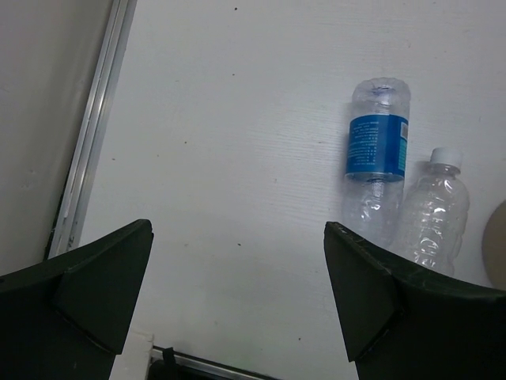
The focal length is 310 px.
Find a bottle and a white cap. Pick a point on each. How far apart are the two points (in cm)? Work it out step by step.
Bottle: at (380, 100), depth ≈ 34.0 cm
White cap: at (448, 156), depth ≈ 33.1 cm
Offset across the image ≈ 9.3 cm
Depth offset = 34.0 - 33.1 = 0.9 cm
Distance = √(offset across the image² + depth offset²) = √(9.3² + 0.9²) = 9.3 cm
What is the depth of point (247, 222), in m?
0.40
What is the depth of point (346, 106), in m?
0.40
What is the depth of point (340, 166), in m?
0.39
